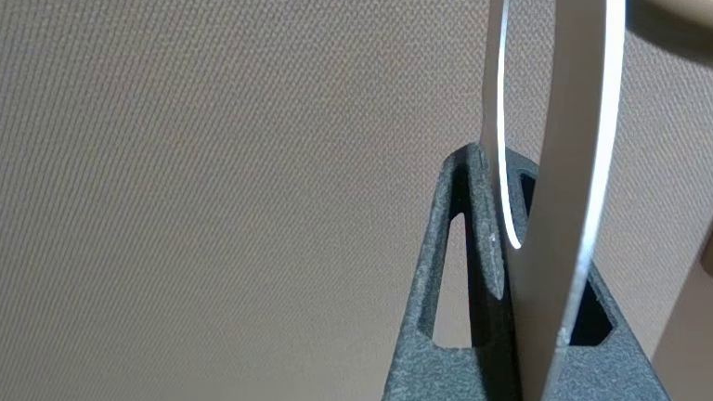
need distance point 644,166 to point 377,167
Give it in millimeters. about 90 mm
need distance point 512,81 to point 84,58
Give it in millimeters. about 109 mm
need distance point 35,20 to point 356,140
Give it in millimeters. about 81 mm
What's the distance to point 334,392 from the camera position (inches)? about 10.3 in
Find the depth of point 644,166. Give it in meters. about 0.191 m
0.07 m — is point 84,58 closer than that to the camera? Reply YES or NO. NO
